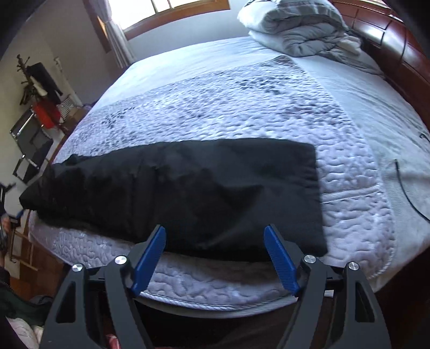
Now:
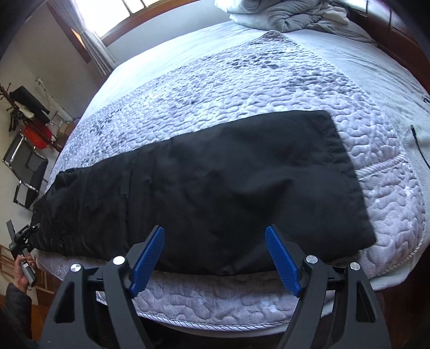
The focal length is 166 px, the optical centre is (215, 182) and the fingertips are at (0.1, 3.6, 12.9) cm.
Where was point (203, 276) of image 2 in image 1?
[184, 257]
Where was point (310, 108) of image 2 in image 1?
[297, 136]
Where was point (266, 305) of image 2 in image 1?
[230, 290]
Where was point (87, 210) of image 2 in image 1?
[95, 190]
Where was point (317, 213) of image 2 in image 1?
[283, 221]
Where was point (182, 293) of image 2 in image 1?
[165, 272]
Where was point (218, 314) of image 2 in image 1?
[192, 292]
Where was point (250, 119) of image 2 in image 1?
[244, 140]
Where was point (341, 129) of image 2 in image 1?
[320, 157]
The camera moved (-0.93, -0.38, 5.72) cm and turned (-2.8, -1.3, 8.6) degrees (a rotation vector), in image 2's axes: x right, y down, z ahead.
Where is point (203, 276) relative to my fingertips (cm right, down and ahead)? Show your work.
Same point in image 1: (184, 257)
Lens distortion: significant, but it mostly cancels in the depth
Without the rotation = (184, 257) rotated by (2.8, 1.3, -8.6) degrees = (199, 251)
Parallax in y = 251 − 276 = -25 px
Pixels from centre = 251 − 182 = 69 px
Depth = (focal length × move down − pixels from centre × move ahead) / parallax = (166 × (-0.38) − 69 × 5.72) / (-25) = (-63.08 − 394.68) / (-25) = -457.76 / (-25) = 18.3 cm
Right of the camera ≈ -1.4 cm
Down from the camera ≈ 11.7 cm
From the fingertips = (right, down, depth) − fingertips = (-1.4, 11.7, 18.3) − (0.1, 3.6, 12.9) = (-1.5, 8.1, 5.4) cm
Would the fingertips close on that exact spot? no
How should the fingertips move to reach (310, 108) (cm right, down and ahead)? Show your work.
Same point in image 1: (297, 136)
Lens distortion: too large to triangulate
Estimated depth ≈ 23.4 cm
Right of the camera ≈ 16.8 cm
Down from the camera ≈ -13.2 cm
From the fingertips = (right, down, depth) − fingertips = (16.8, -13.2, 23.4) − (0.1, 3.6, 12.9) = (16.7, -16.8, 10.5) cm
Would the fingertips close on that exact spot? no
